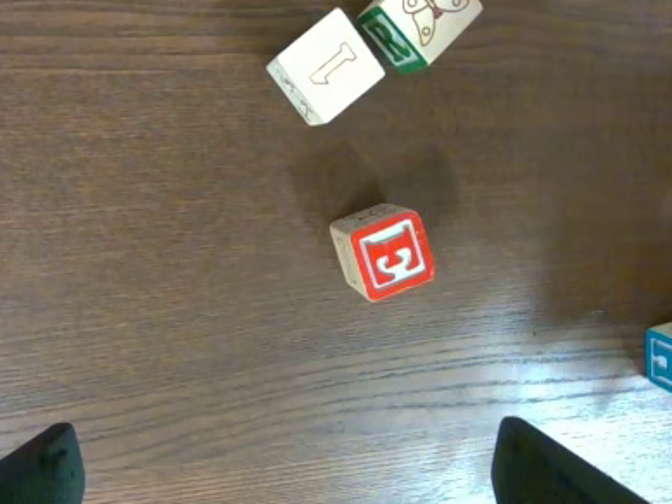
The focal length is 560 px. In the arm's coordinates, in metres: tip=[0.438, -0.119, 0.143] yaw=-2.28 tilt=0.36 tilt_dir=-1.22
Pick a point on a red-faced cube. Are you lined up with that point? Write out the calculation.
Red-faced cube: at (380, 240)
Spot straight below the gripper: (226, 279)
Offset right in the picture ≈ 0.058 m
Offset up in the picture ≈ 0.020 m
Picture right, in the arm's axes = (cos(yaw), sin(yaw)) = (cos(-2.28), sin(-2.28)) = (-0.651, -0.759)
Picture up, in the arm's axes = (-sin(yaw), cos(yaw)) = (0.759, -0.651)
Move = offset right × picture right + offset up × picture up = 0.058 × (-0.651, -0.759) + 0.020 × (0.759, -0.651) = (-0.023, -0.057) m
Target = tip + move = (0.438, -0.119) + (-0.023, -0.057) = (0.415, -0.176) m
Distance to move = √((-0.023)² + (-0.057)²) = 0.061 m
Lined up (within 0.02 m)? 0.061 ≥ 0.02, so no
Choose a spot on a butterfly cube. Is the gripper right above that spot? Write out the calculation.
Butterfly cube: at (418, 16)
Spot straight below the gripper: (226, 279)
Offset right in the picture ≈ 0.068 m
Offset up in the picture ≈ 0.105 m
Picture right, in the arm's axes = (cos(yaw), sin(yaw)) = (cos(-2.28), sin(-2.28)) = (-0.651, -0.759)
Picture up, in the arm's axes = (-sin(yaw), cos(yaw)) = (0.759, -0.651)
Move = offset right × picture right + offset up × picture up = 0.068 × (-0.651, -0.759) + 0.105 × (0.759, -0.651) = (0.035, -0.120) m
Target = tip + move = (0.438, -0.119) + (0.035, -0.120) = (0.473, -0.239) m
Distance to move = √(0.035² + (-0.120)²) = 0.125 m
Lined up (within 0.02 m)? 0.125 ≥ 0.02, so no
